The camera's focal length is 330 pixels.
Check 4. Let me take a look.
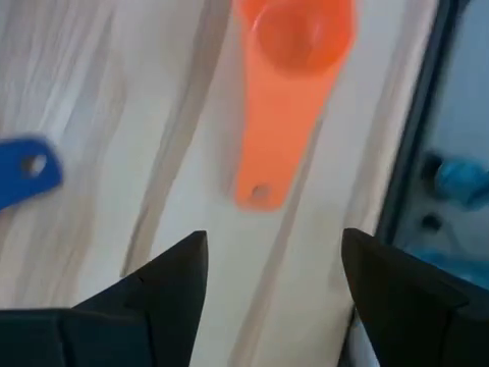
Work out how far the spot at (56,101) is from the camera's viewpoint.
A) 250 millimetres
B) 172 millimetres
B)
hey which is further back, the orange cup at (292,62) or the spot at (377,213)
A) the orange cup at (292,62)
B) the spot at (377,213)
B)
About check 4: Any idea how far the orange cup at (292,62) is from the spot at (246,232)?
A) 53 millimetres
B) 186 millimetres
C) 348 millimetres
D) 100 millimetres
D)
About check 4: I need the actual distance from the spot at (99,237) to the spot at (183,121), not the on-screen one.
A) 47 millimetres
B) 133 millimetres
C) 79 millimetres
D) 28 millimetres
C)
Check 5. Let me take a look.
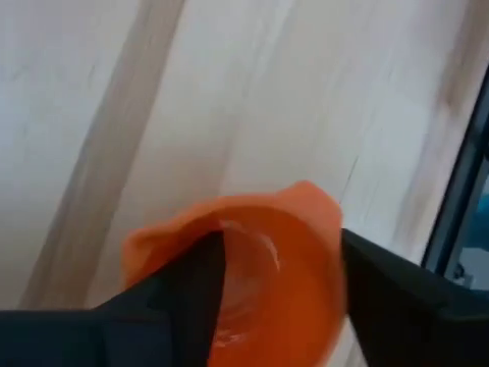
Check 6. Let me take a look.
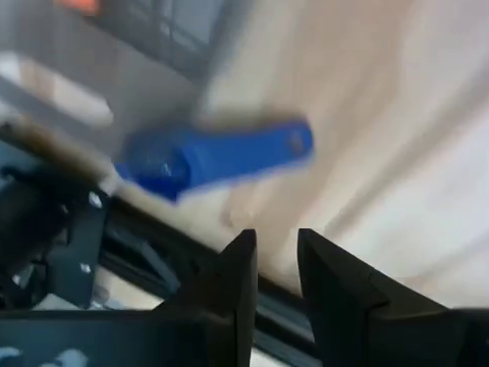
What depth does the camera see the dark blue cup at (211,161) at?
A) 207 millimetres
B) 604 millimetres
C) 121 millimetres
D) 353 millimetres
A)
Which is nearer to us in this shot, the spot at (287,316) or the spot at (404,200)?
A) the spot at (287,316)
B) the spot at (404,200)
B)
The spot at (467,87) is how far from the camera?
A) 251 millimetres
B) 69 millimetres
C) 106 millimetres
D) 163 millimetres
D)
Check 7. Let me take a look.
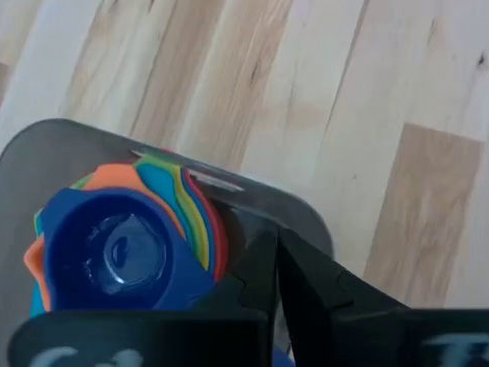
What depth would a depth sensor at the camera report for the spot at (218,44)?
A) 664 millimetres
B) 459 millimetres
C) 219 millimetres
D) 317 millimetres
C)
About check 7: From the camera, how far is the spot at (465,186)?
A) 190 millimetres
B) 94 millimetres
A)
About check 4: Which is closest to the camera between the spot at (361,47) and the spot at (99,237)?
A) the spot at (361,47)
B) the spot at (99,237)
B)
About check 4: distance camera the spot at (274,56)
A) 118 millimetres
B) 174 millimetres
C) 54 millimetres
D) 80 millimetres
B)
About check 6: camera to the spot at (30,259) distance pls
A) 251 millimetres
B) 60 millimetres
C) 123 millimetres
A)
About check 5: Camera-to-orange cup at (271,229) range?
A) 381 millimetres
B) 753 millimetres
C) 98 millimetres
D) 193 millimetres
C)
